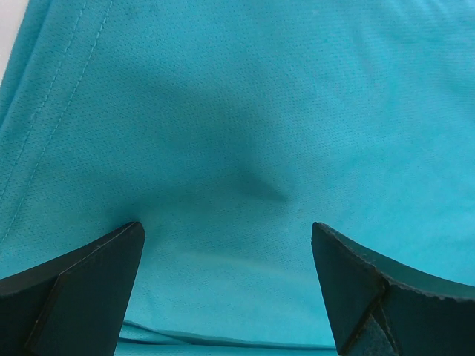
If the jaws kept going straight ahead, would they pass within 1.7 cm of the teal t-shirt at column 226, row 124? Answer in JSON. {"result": false}
